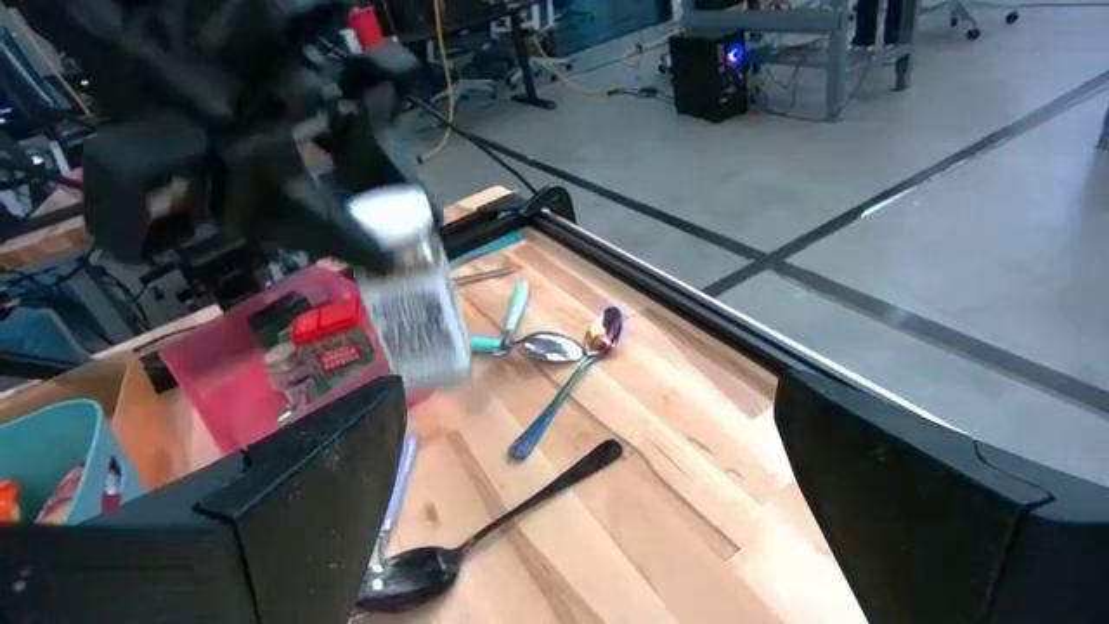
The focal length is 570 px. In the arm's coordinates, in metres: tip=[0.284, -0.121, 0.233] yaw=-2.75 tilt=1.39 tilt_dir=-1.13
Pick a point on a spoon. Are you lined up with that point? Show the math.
Spoon: pixel (602, 335)
Going straight down, the gripper lands: below the picture
Error right in the picture ≈ -0.019 m
Error up in the picture ≈ 0.343 m
Picture right, in the arm's axes = (cos(yaw), sin(yaw)) = (cos(-2.75), sin(-2.75)) = (-0.924, -0.382)
Picture up, in the arm's axes = (-sin(yaw), cos(yaw)) = (0.382, -0.924)
Move = error right × picture right + error up × picture up = -0.019 × (-0.924, -0.382) + 0.343 × (0.382, -0.924) = (0.149, -0.310) m
Target = tip + move = (0.284, -0.121) + (0.149, -0.310) = (0.433, -0.431) m
Length of the move = √(0.149² + (-0.310)²) = 0.344 m
Lined up (within 0.02 m)? 0.344 ≥ 0.02, so no
